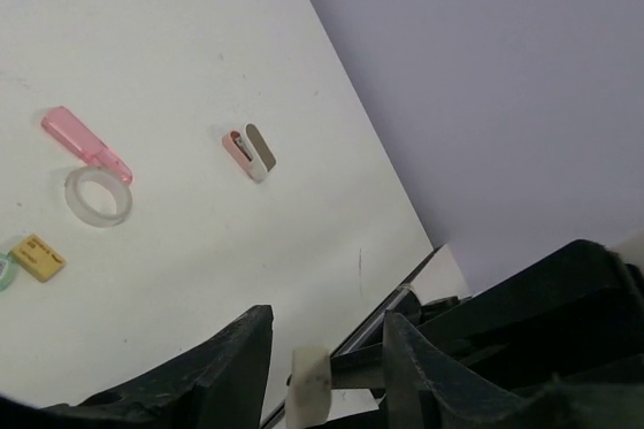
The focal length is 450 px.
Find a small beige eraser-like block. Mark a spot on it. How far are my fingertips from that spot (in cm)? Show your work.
Where the fingertips would meet: pixel (324, 318), depth ≈ 14.9 cm
Small beige eraser-like block: pixel (35, 254), depth ≈ 34.3 cm
Forward = object depth - fingertip depth = 34.3 - 14.9 = 19.4 cm
Right of the fingertips ≈ -23.0 cm
Down from the fingertips ≈ -2.6 cm
Distance = sqrt(forward^2 + right^2 + down^2) = sqrt(19.4^2 + (-23.0)^2 + (-2.6)^2) = 30.2 cm
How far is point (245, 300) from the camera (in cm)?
49.4
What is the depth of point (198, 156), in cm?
50.4
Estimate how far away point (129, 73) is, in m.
0.469
